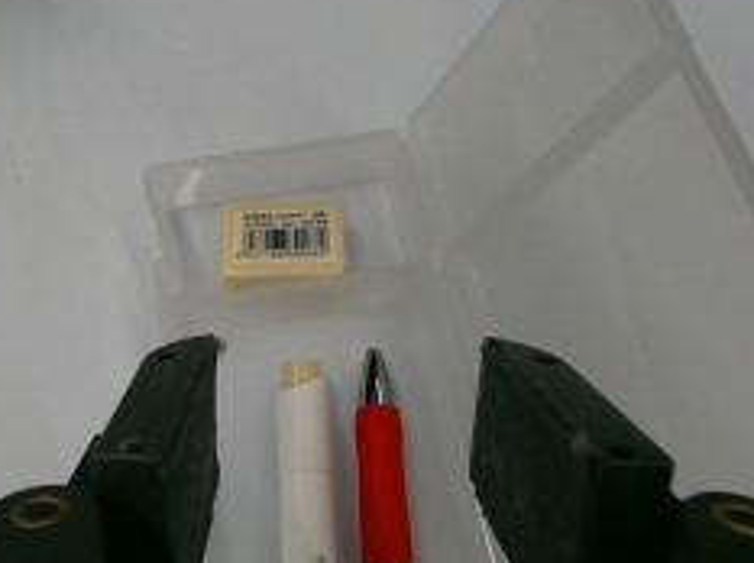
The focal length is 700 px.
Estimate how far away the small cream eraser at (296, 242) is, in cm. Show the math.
True size ≈ 3.2 cm
Opposite edges: (224, 242), (344, 242)
Apparent size = 344 − 224 = 120 px
Distance from the camera = focal length × true size / apparent size = 700 × 3.2 / 120 = 18.7 cm
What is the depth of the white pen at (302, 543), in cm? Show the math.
True size ≈ 1.2 cm
Opposite edges: (284, 544), (335, 543)
Apparent size = √((335 − 284)² + (544 − 543)²) = 51 px
Distance from the camera = focal length × true size / apparent size = 700 × 1.2 / 51 = 16.5 cm
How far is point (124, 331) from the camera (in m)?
0.193
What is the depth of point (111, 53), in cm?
23.2
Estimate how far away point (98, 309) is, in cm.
19.6
